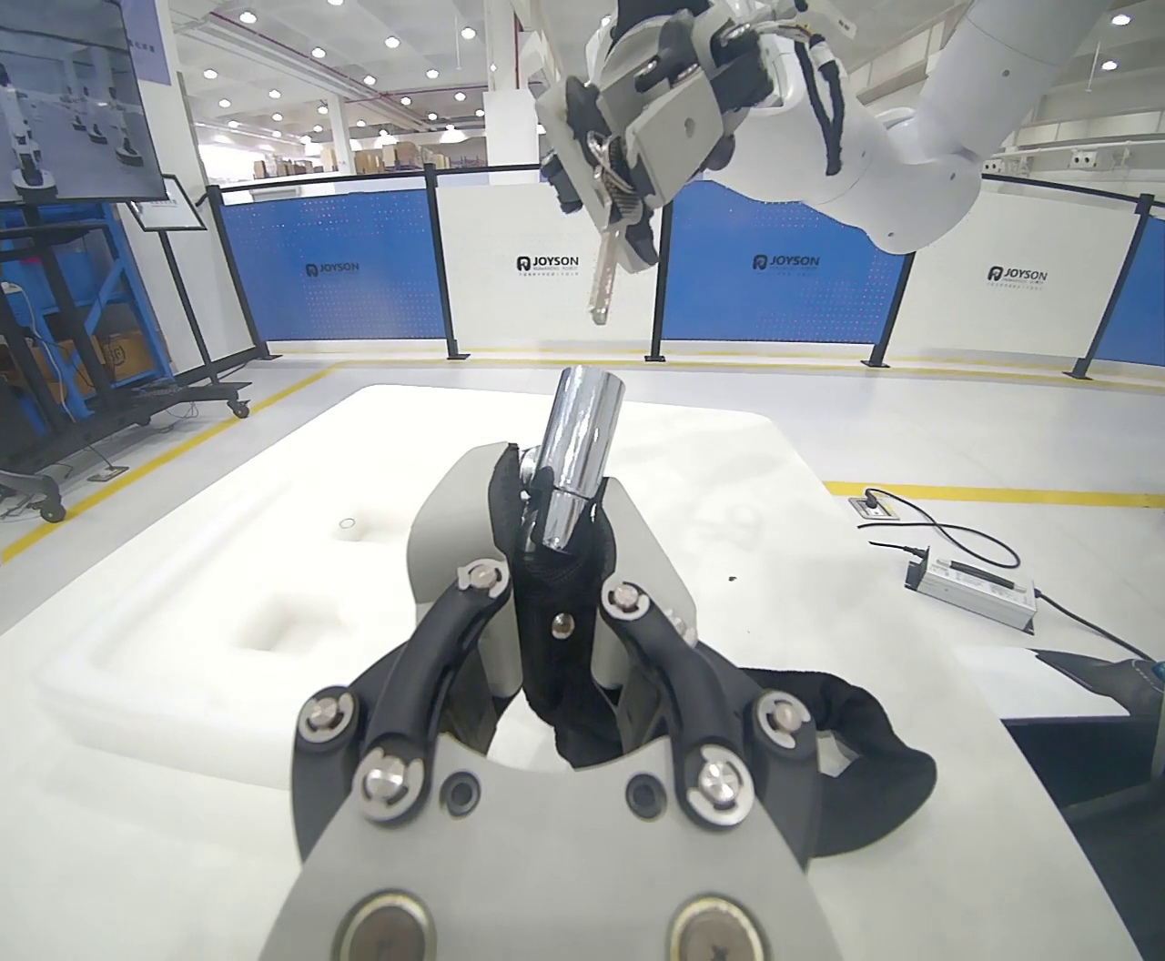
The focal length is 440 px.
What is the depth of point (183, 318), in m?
2.617
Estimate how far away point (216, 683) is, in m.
0.190
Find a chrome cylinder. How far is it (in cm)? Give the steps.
Position in the image: (584, 415)
Edge pixels: (549, 548), (596, 369)
Apparent span = √((596 − 549)² + (548 − 369)²) = 185 px
Actual span ≈ 5.1 cm
Distance from the camera = focal length × actual span ÷ apparent span = 440 × 5.1 ÷ 185 = 12.1 cm
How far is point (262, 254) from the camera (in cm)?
294.8
